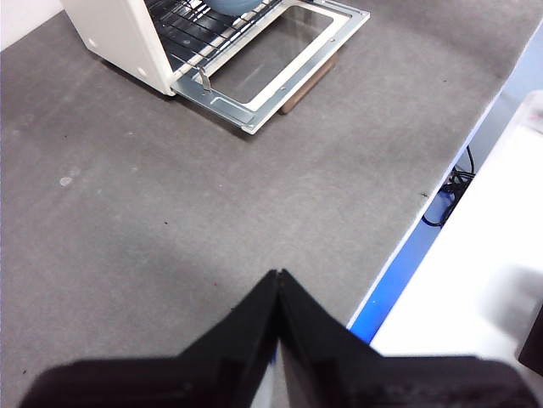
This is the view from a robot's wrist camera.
Question: Is it more than 54 inches from the camera to the spot at pixel (276, 59)?
Answer: No.

Question: Could you estimate how far the table at (170, 221) is from the camera in inches?
Answer: 19.4 inches.

Question: Find the distance between the spot at pixel (358, 234) and the camera. (in inches)
Answer: 18.2 inches.

Question: Say how far the spot at pixel (165, 314) is from the table at (170, 221). (in inches)
Answer: 4.7 inches.

Question: Using depth, how far is the spot at pixel (398, 195) from the spot at pixel (276, 59) in inches?
Answer: 12.2 inches.

Question: Please compare the spot at pixel (494, 281) and the spot at pixel (398, 195) and say which is nearer to the camera.
Answer: The spot at pixel (494, 281).

